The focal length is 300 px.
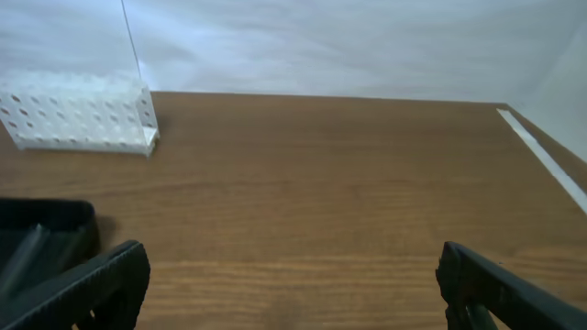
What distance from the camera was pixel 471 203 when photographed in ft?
1.322

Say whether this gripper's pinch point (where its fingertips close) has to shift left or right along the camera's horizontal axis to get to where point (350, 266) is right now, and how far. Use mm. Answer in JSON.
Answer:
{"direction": "right", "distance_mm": 59}

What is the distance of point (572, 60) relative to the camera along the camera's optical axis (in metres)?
0.589

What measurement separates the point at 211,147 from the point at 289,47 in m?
0.242

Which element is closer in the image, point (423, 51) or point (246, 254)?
point (246, 254)

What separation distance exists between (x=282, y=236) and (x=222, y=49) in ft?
1.230

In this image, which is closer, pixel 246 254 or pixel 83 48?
pixel 246 254

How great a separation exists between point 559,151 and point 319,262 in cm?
50.9

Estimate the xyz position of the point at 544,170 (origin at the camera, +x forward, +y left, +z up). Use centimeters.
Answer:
(47.9, -40.5, -0.3)

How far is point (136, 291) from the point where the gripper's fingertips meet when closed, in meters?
0.049

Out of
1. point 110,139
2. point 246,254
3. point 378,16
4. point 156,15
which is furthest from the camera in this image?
point 378,16

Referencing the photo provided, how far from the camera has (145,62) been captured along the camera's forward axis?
541 millimetres

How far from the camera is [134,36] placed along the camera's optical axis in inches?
20.13

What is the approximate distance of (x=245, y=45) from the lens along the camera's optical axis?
0.540 metres

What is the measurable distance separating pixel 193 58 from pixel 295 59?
0.619 ft

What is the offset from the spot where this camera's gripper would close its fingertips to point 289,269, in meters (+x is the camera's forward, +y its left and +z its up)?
(0.205, 0.005, -0.074)

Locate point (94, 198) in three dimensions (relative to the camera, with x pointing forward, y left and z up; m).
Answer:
(0.356, 0.239, -0.036)

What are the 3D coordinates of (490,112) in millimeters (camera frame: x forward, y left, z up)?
(627, -414, 118)

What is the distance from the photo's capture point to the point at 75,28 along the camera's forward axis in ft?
1.628

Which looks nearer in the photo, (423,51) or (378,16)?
(378,16)

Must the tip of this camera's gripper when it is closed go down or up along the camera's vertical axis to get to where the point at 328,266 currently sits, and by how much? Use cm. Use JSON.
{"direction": "down", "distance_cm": 7.3}

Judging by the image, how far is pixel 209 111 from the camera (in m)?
0.537

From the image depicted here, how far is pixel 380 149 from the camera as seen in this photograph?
484 mm

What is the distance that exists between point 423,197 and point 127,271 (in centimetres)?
39.0

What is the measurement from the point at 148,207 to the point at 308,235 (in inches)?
7.52

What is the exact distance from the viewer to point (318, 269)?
1.005ft

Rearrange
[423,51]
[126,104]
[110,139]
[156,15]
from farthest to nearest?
1. [423,51]
2. [156,15]
3. [110,139]
4. [126,104]
